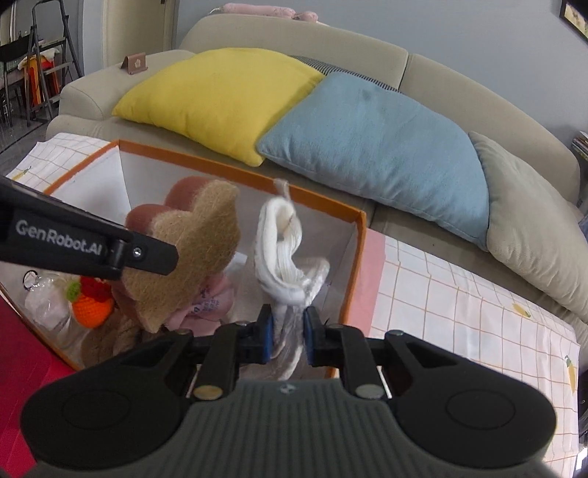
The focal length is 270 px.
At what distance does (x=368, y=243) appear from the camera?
373 mm

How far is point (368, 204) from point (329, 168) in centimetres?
11.0

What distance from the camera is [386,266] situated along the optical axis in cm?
34.8

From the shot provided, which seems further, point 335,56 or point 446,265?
point 335,56

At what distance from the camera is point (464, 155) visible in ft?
1.425

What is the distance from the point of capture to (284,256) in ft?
0.430

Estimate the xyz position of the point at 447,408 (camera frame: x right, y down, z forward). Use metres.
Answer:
(0.035, 0.035, 0.046)

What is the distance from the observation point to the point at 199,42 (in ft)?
3.047

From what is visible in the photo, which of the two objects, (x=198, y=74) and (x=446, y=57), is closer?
(x=198, y=74)

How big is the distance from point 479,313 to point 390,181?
0.237m

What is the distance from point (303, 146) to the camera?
0.407m

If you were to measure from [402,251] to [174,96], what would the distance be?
49.7cm

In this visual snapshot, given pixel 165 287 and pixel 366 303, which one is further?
pixel 366 303

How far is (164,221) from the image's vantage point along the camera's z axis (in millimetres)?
144

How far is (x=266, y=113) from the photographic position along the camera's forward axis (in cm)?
44.4

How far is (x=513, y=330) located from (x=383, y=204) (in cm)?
31.6

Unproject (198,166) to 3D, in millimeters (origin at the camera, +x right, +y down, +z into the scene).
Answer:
(-92, -81, 258)
